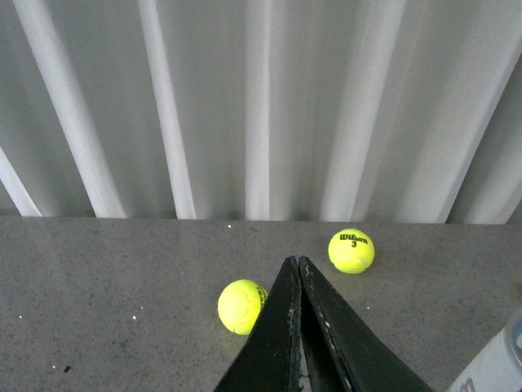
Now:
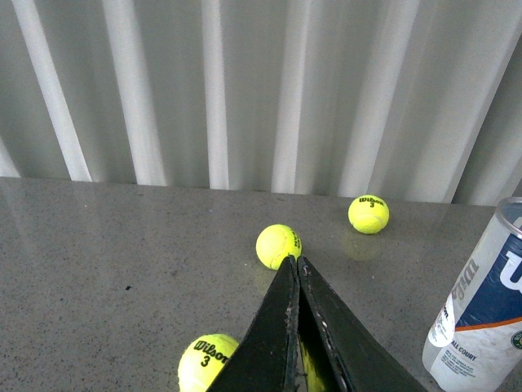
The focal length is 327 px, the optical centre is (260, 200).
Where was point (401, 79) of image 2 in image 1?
[387, 94]
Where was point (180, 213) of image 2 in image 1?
[139, 255]
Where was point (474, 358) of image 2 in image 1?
out of view
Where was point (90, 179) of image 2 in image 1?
[39, 213]
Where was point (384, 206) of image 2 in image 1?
[368, 243]
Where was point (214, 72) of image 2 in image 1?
[164, 94]
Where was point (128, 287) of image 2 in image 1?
[67, 368]
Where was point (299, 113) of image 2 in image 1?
[269, 137]
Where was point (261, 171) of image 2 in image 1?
[232, 197]
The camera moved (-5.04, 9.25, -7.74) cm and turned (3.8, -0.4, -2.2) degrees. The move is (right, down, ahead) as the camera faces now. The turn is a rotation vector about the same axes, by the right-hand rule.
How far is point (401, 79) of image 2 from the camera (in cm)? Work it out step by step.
In image 1: (387, 94)
Lens distortion: small
With the camera's turn undone = (387, 94) rotated by (-3.8, 0.4, 2.2) degrees = (391, 122)
Parallax in y = 122 − 79 = 43 px
Pixels from centre = 122 − 200 = -78 px
Depth = (focal length × move down − pixels from centre × move ahead) ÷ parallax = (327 × 9.25 − (-78) × (-7.74)) ÷ 43 = (3024.75 − 603.72) ÷ 43 = 2421.03 ÷ 43 = 56.3 cm
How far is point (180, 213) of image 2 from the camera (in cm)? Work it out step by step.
In image 1: (139, 255)
Lens distortion: small
With the camera's turn undone = (139, 255) rotated by (-3.8, 0.4, 2.2) degrees = (138, 273)
Parallax in y = 273 − 213 = 60 px
Pixels from centre = 273 − 200 = 73 px
Depth = (focal length × move down − pixels from centre × move ahead) ÷ parallax = (327 × 9.25 − 73 × (-7.74)) ÷ 60 = (3024.75 − (-565.02)) ÷ 60 = 3589.77 ÷ 60 = 59.8 cm
